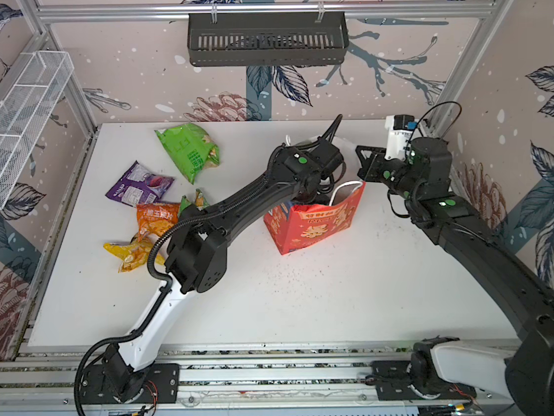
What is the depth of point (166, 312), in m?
0.605
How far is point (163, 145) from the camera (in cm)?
110.9
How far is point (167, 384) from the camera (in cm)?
73.9
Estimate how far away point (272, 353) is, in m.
0.804
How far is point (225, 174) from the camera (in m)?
1.093
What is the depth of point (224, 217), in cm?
57.5
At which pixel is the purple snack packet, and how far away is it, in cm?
(137, 186), 102.0 cm
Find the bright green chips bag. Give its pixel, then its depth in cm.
(194, 150), 106.4 cm
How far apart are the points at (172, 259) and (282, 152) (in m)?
0.281
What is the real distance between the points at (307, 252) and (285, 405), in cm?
33.5
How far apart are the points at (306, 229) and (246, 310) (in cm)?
24.3
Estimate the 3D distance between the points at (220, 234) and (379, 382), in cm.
50.2
